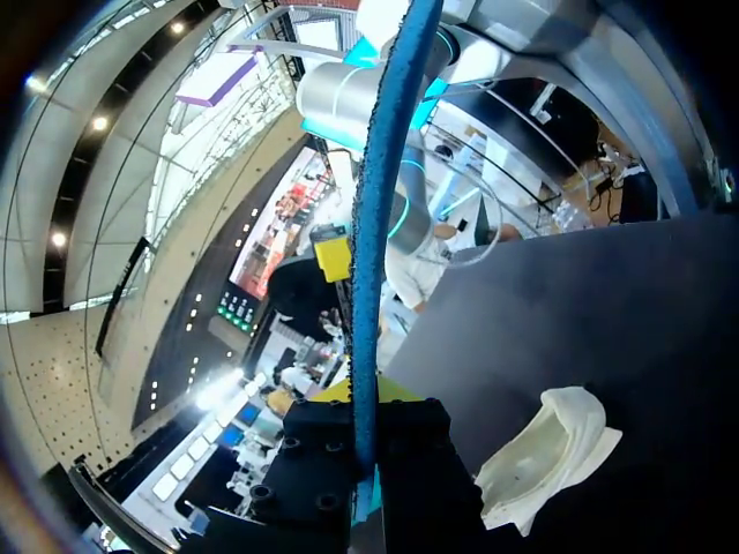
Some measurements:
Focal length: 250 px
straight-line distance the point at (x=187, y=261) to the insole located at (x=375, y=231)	20.3 feet
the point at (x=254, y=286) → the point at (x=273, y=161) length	11.2 feet
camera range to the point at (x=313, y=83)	0.9 feet
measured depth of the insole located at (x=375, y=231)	0.2 feet
